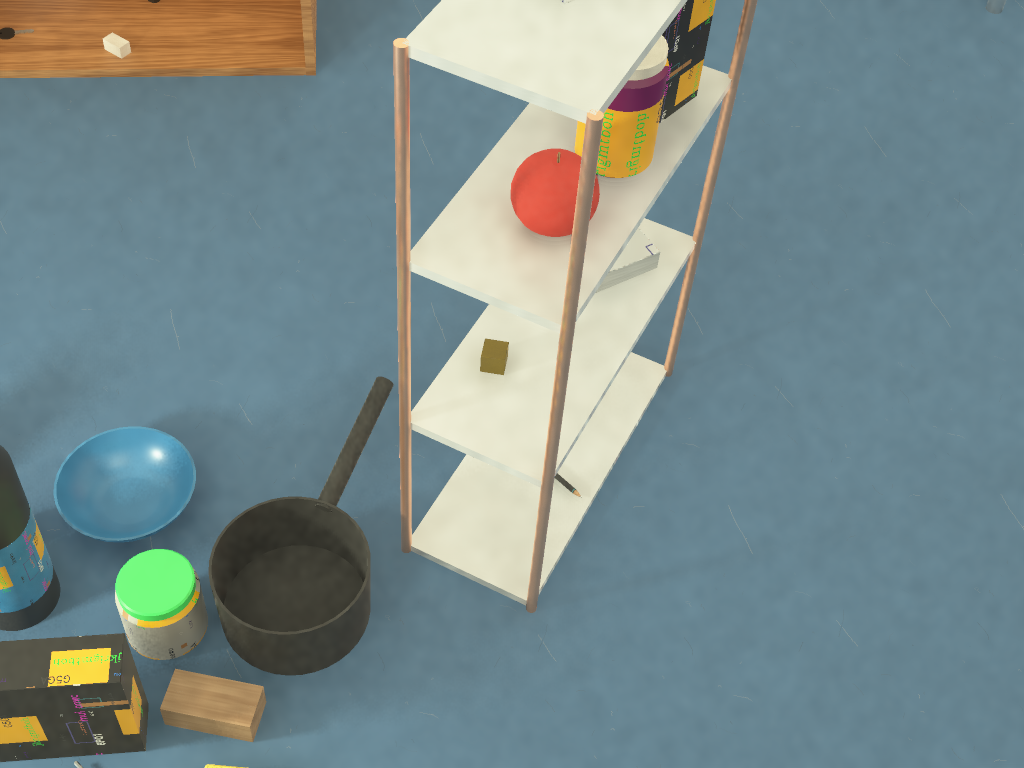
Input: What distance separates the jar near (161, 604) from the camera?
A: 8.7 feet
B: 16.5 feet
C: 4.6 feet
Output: C: 4.6 feet
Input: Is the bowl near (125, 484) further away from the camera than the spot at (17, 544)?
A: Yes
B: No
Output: A: Yes
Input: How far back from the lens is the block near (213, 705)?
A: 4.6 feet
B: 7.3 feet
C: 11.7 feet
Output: A: 4.6 feet
